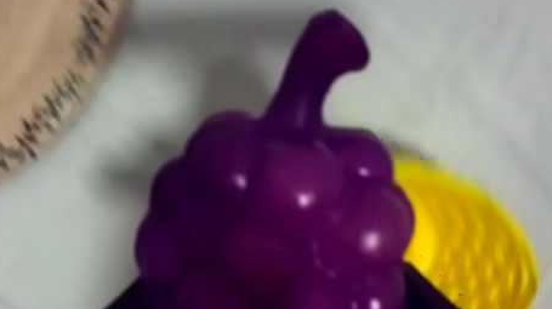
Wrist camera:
How far away does point [450, 87] sit from the point where this was shot, in cm?
=> 34.9
Depth of the basket at [472, 255] from the viewer, in cm?
=> 31.7
How far off is the basket at [472, 255] from point [117, 232], in cm?
=> 25.6
Depth to point [117, 236], please. I need it in cm.
=> 31.7
Tell me the distance between the camera and point [61, 38]. I need it in cm.
=> 29.7
how far away is point [62, 211] from the camera in this shot
I need it in cm.
=> 31.0
What is the depth value of point [87, 247], in cm?
=> 31.4
